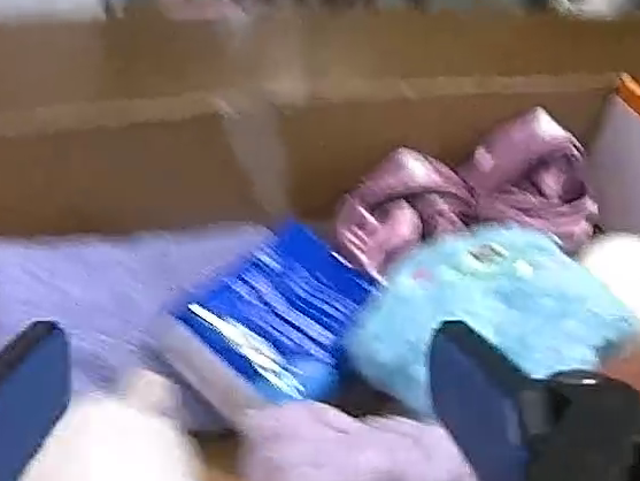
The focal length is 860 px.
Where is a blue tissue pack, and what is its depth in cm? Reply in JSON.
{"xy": [257, 337], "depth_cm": 27.2}
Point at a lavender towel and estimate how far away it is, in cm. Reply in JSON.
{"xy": [322, 473], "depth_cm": 20.3}
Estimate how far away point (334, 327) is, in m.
0.287
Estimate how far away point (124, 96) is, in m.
0.475
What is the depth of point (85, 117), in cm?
33.5
